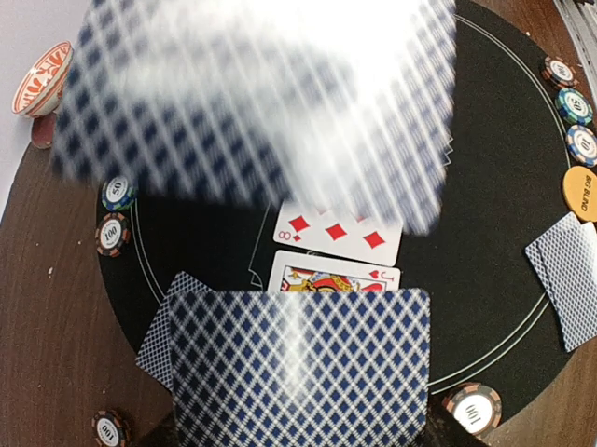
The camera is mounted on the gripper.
sensor-to-face-up jack at (333, 277) distance:
204mm
the fanned grey-blue-backed deck at (298, 372) vs the spot at (94, 427) farther:
the spot at (94, 427)
the spot at (432, 319) camera depth:
187mm
the spot at (533, 115) → the face-up jack at (333, 277) length:
222mm
the spot at (533, 115) depth (from camera):
211mm
estimated depth of the spot at (535, 345):
167mm
depth difference (the spot at (158, 304) farther than the spot at (487, 295)):
36mm
